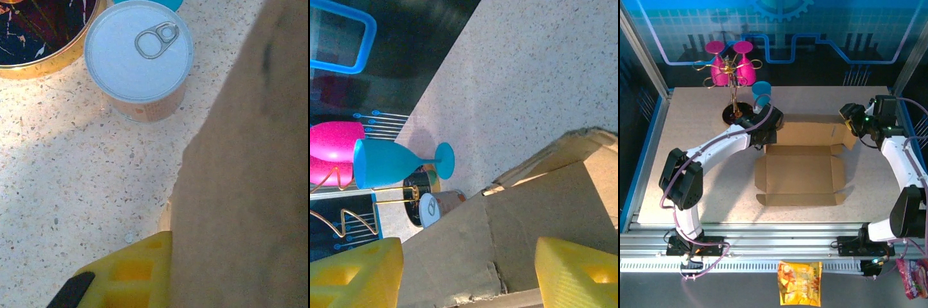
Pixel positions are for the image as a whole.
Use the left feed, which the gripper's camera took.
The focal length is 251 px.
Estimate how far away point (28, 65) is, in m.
0.209
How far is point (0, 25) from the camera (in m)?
0.211
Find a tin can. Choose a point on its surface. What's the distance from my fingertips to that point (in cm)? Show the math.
Where the fingertips would meet: at (178, 245), depth ~ 9.3 cm
Tin can: at (139, 61), depth ~ 17.2 cm
Forward = object depth - fingertip depth = 17.2 - 9.3 = 7.9 cm
Right of the fingertips ~ -2.5 cm
Down from the fingertips ~ -9.8 cm
Straight-line distance = sqrt(forward**2 + right**2 + down**2) = sqrt(7.9**2 + (-2.5)**2 + (-9.8)**2) = 12.8 cm
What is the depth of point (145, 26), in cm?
17.4
